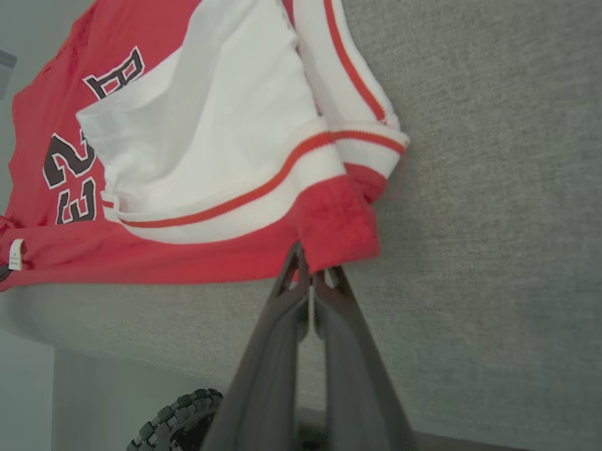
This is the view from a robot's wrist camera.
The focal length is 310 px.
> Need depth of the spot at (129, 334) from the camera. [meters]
0.23 m.
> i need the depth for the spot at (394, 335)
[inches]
5 in.
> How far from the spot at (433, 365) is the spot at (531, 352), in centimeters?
3 cm.
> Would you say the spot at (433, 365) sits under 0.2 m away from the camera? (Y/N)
Y.
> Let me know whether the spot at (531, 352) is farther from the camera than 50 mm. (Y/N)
Y.
